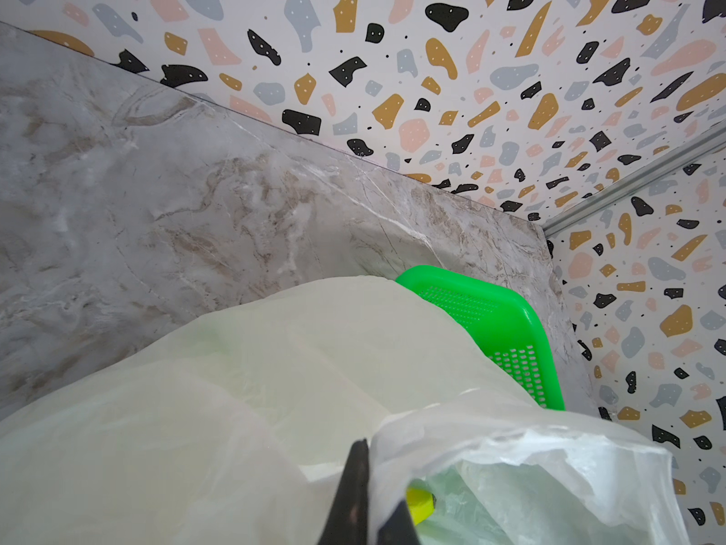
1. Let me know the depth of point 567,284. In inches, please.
29.6
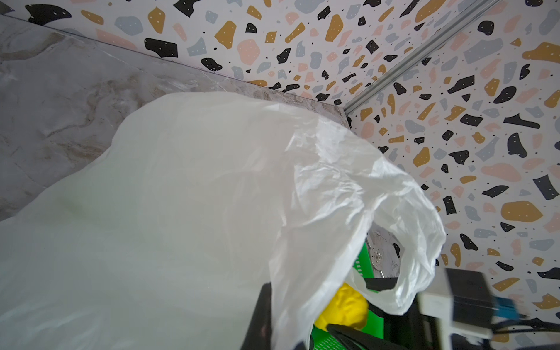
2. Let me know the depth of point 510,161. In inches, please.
21.1
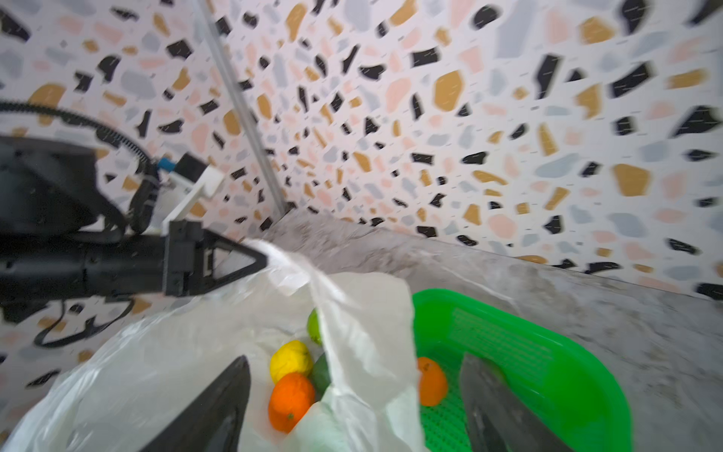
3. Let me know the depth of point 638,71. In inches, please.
13.4
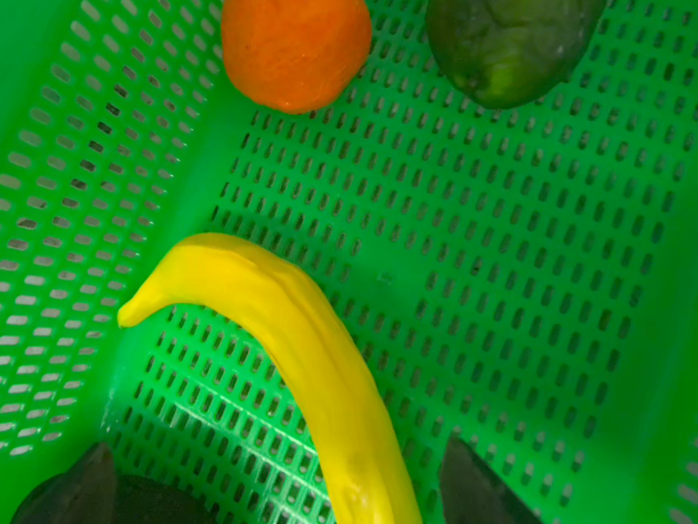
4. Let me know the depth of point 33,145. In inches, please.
4.7
